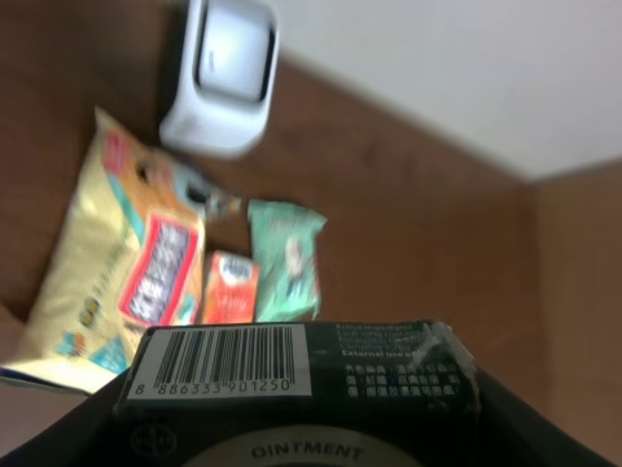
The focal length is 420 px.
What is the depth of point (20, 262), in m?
0.303
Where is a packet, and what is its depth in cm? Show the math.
Position in the image: (122, 284)
Edge pixels: (80, 389), (168, 157)
Apparent size = sqrt((168 - 80)^2 + (389 - 157)^2) = 248 px
Physical size: about 17.0 cm
Depth = focal length * physical size / apparent size = 420 * 17.0 / 248 = 28.8 cm
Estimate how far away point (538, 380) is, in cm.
82.1
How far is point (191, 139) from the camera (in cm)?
39.0
